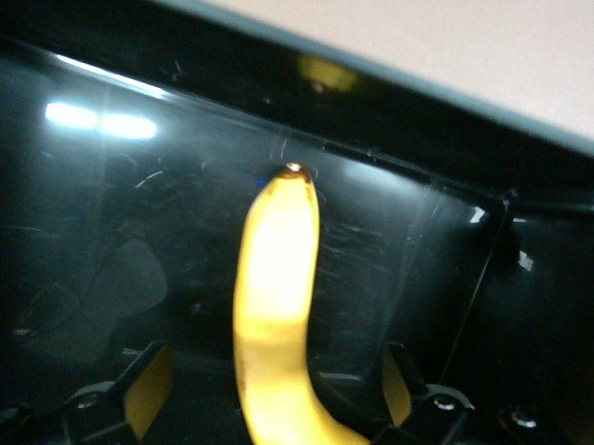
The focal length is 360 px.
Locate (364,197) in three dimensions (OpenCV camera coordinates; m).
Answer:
(0.035, -0.016, 0.194)

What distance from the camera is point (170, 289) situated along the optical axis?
0.196 m

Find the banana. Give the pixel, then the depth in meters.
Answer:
(277, 296), 0.160 meters

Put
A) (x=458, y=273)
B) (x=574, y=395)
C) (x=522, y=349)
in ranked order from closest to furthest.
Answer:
1. (x=574, y=395)
2. (x=522, y=349)
3. (x=458, y=273)

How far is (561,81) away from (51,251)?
28.7cm

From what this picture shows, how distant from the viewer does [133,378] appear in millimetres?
119

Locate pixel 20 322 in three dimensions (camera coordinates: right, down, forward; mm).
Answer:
(-150, 52, 192)

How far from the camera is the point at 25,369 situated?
19.5 centimetres

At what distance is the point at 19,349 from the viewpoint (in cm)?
19.4

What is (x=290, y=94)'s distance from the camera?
0.445ft

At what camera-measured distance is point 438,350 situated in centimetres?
21.3

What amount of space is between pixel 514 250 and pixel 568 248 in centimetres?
3.0

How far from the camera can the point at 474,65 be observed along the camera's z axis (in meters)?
0.187

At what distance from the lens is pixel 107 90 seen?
17.7 centimetres

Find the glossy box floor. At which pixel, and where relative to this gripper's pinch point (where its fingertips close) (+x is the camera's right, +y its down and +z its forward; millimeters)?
(122, 232), offset (-84, -59, 25)

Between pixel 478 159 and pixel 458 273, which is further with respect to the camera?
pixel 458 273

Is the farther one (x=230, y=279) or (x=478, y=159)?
(x=230, y=279)

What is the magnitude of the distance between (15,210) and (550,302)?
0.267m

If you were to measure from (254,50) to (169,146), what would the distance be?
0.322ft
